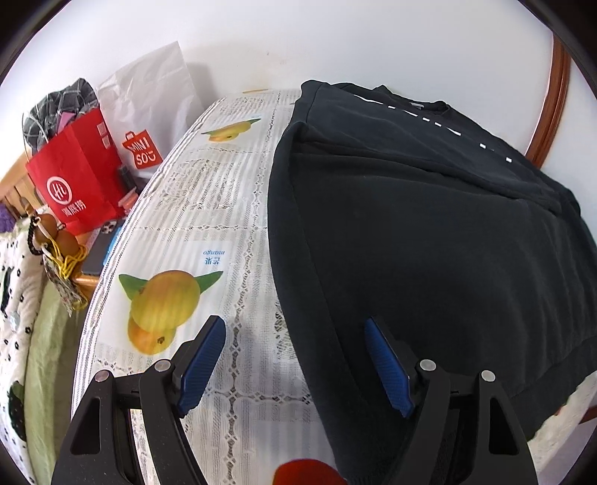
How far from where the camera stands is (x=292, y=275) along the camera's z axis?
129 mm

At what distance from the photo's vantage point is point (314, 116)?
0.24m

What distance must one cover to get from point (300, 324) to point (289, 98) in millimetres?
419

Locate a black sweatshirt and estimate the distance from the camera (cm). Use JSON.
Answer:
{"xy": [429, 231], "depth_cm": 15.1}

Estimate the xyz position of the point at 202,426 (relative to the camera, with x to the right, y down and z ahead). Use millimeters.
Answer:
(-49, 92, 88)

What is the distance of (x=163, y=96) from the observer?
1.027ft

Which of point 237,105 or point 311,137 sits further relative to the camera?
point 237,105

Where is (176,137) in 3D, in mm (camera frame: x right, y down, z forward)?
(-251, -249, 388)

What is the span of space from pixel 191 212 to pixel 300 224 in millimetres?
99

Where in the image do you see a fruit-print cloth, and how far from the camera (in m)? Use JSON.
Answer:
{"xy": [209, 209], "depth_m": 0.183}

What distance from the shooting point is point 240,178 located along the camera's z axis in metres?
0.21

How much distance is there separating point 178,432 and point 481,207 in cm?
26.4

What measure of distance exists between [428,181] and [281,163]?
142mm

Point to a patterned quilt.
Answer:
(15, 299)

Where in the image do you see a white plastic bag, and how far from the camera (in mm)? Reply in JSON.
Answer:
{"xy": [149, 101], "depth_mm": 299}

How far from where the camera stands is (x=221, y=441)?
3.30 inches

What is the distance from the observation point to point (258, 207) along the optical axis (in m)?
0.18

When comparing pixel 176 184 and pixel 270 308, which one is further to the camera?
pixel 176 184

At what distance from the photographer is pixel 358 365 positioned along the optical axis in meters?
0.10

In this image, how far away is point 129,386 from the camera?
5.7 cm

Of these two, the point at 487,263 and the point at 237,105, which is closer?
the point at 487,263
